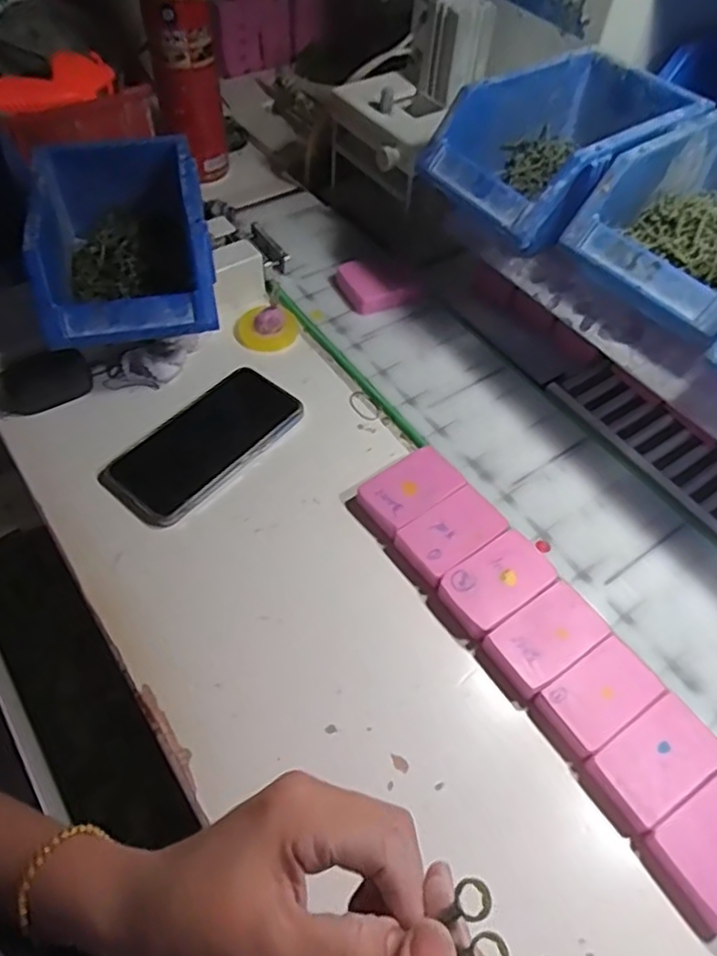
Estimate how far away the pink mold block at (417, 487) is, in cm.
47.4
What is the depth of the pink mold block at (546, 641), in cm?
41.3
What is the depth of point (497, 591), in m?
0.425
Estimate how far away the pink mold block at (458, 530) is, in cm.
45.4
